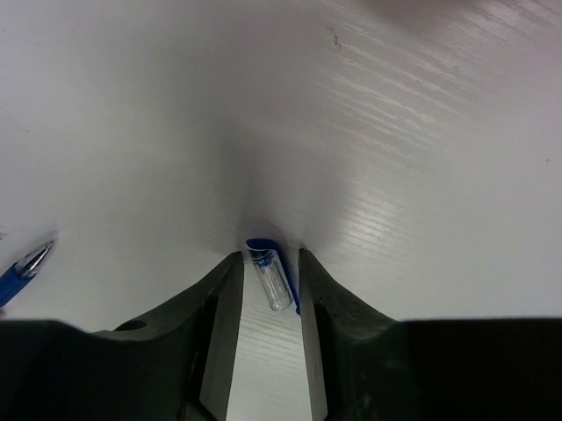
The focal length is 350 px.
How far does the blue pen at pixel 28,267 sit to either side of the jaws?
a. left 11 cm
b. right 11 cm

a. left 11 cm

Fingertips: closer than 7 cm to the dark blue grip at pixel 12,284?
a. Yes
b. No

b. No

